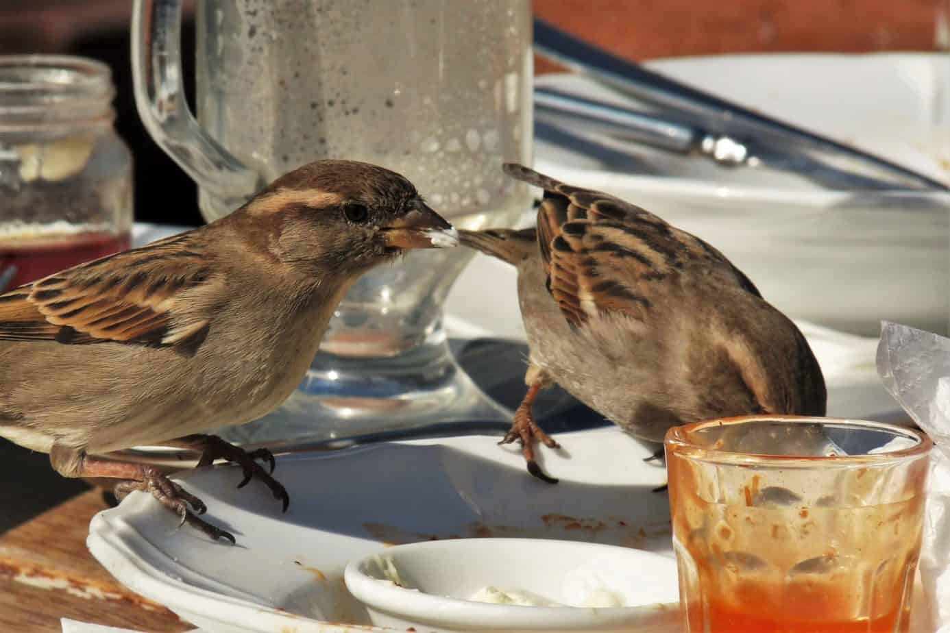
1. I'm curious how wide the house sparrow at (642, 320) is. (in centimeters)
5.9
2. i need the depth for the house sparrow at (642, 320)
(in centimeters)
44.9
